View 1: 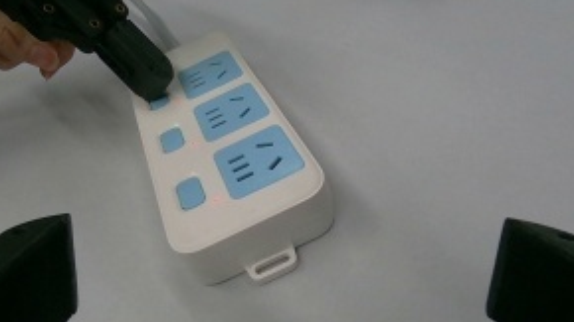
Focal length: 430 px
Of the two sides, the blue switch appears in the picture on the left.
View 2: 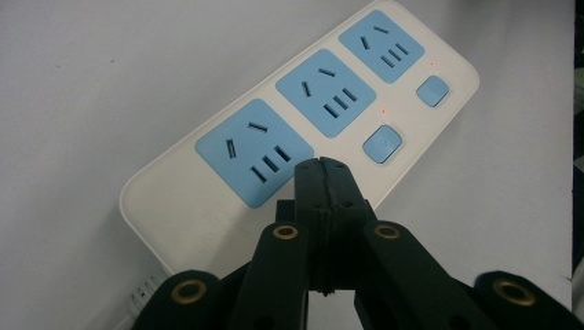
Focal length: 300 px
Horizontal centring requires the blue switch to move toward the left.
